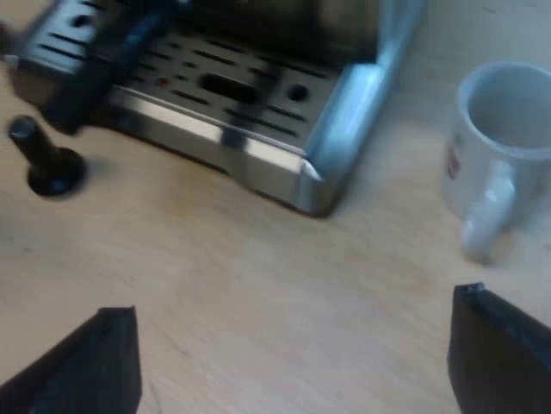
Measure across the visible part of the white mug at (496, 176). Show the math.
Actual size ≈ 14.1 cm
Edges: (490, 249), (506, 62)
Apparent size = √((506 − 490)² + (249 − 62)²) = 188 px
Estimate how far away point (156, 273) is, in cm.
42.0
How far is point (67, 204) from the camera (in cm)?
45.9
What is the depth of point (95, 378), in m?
0.087
